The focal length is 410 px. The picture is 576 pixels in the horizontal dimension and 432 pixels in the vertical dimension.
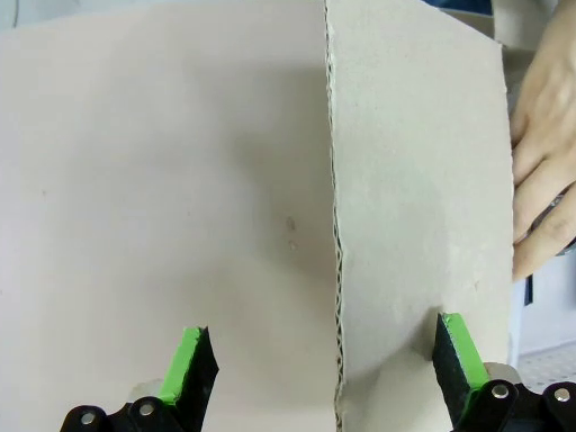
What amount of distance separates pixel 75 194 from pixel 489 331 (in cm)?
28.4

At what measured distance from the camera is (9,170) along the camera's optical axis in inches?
10.80

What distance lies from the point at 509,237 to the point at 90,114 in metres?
0.29

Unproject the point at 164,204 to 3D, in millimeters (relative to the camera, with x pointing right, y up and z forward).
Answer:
(-87, 8, 281)

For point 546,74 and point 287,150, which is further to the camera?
point 287,150

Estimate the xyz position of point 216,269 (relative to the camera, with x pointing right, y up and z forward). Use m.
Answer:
(-0.050, -0.038, 0.284)

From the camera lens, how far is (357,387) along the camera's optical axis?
13.1cm

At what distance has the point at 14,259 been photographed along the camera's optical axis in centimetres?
27.7

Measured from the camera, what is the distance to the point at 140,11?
27.5cm

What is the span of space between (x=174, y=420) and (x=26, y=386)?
28.6 centimetres

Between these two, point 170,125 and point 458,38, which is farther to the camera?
point 170,125

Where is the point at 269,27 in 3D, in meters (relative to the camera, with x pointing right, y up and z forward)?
(-0.014, 0.139, 0.280)

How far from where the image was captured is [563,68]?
0.16m

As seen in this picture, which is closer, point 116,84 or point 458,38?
point 458,38

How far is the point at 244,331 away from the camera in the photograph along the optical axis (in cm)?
28.6

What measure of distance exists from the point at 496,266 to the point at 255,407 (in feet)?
0.68

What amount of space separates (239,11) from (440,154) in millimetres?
205

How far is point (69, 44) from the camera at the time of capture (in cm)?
27.3

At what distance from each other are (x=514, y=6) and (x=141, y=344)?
0.34 meters

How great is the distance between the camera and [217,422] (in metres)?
0.29

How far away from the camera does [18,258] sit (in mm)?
277
